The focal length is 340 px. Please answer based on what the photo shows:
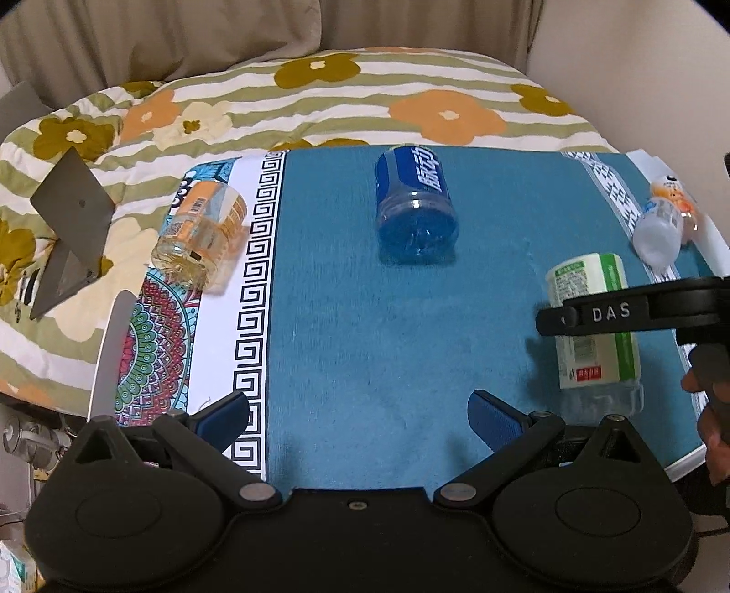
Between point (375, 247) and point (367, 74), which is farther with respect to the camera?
point (367, 74)

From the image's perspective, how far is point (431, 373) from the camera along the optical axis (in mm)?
234

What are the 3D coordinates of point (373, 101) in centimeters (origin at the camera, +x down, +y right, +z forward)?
(-55.3, 4.0, 74.6)

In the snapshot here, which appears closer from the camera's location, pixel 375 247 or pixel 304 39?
pixel 375 247

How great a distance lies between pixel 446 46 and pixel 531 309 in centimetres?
141.7

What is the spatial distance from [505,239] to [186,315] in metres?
0.291

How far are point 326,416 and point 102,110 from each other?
4.635ft

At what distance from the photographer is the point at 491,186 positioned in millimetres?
325

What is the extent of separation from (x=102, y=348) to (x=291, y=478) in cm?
16.9

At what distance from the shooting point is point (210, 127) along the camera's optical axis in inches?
29.73

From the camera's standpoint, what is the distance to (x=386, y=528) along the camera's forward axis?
0.052 m

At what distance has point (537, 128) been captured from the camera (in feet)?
2.244

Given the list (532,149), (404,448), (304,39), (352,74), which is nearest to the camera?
(404,448)

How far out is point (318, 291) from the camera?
0.877 ft

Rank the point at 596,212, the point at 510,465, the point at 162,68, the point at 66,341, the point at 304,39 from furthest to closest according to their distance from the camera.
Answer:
the point at 162,68 > the point at 304,39 > the point at 66,341 > the point at 596,212 > the point at 510,465

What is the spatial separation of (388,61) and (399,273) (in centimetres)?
95.8

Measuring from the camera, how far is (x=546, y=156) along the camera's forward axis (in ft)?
1.186

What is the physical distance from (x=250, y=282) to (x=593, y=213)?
37.4 cm

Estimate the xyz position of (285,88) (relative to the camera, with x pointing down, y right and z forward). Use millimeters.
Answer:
(-656, -208, 803)

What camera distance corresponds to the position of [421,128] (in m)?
0.686

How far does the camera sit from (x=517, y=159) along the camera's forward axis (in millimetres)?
353

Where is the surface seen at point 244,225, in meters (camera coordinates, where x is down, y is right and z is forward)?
(-0.087, -0.108, 0.305)

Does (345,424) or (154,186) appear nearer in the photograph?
(345,424)
